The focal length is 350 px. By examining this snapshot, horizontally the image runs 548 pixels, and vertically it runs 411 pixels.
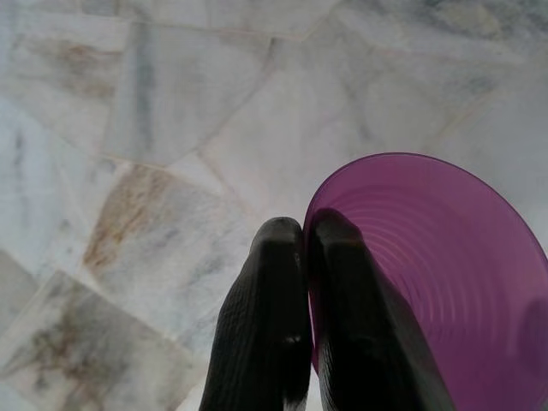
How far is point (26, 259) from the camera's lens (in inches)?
34.99

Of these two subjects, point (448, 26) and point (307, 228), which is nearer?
point (307, 228)

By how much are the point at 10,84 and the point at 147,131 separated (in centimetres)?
44.2

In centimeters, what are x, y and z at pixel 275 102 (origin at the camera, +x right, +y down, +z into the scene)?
(-0.7, -22.3, 73.7)

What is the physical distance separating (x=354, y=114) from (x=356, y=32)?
167 mm

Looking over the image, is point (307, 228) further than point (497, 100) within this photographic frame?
No

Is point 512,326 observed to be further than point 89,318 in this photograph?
No

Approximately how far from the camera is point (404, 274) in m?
0.14

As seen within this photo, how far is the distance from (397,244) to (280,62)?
0.69 meters

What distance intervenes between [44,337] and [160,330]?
0.34 m

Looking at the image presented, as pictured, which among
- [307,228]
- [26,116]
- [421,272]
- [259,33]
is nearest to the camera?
[307,228]

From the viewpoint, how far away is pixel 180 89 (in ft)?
2.64

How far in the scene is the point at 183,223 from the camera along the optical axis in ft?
2.52

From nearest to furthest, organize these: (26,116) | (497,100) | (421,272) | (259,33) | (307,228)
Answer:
(307,228) < (421,272) < (497,100) < (259,33) < (26,116)

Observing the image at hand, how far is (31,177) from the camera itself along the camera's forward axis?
2.922 ft

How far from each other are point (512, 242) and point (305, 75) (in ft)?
2.20

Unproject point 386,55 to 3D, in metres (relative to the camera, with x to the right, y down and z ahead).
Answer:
(0.209, -0.294, 0.670)

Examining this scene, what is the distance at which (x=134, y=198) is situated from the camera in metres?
0.81

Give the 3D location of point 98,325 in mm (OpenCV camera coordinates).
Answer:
(-431, 284, 827)

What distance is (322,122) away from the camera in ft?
2.31

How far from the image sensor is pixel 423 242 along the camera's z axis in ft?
0.44

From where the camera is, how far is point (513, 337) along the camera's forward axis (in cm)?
10.6

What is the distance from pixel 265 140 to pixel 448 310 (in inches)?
25.12
